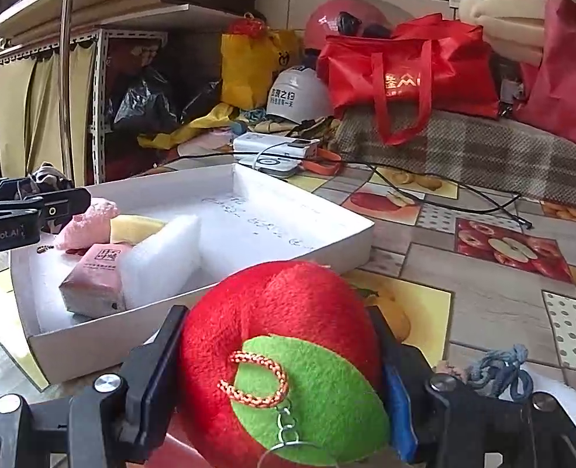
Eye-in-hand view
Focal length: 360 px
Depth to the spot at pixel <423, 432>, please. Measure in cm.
Close to 7 cm.

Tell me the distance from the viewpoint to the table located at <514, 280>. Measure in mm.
325 mm, roughly.

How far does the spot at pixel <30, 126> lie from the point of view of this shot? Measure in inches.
About 48 in from the camera.

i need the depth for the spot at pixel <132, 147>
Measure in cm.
Depth: 117 cm.

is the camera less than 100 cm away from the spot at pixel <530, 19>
yes

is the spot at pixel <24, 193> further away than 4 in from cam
yes

